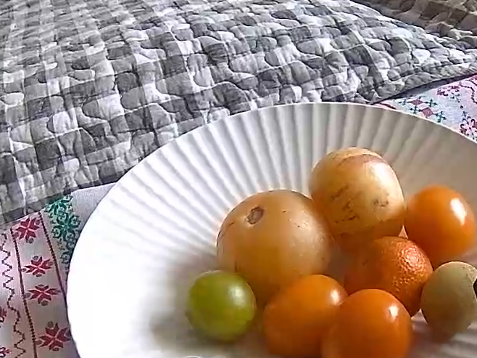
Input: Which appears later when sweeping across the photo from left to right, the orange fruit at (297,319) or the yellow-orange tomato at (438,218)?
Output: the yellow-orange tomato
Input: Suppose the picture is mirrored left-to-right. Is the orange fruit at (297,319) then to the left or right of the small tan fruit at (450,306)?
Output: right
Input: Would the small tan fruit at (450,306) be left of centre in a horizontally flipped copy of this image?
Output: yes
Input: Suppose this photo were printed on window glass so it reads correctly from indoors. Seen from outdoors, is the green tomato at (220,303) to the left or right of the yellow-orange tomato at (438,218)?
Output: right
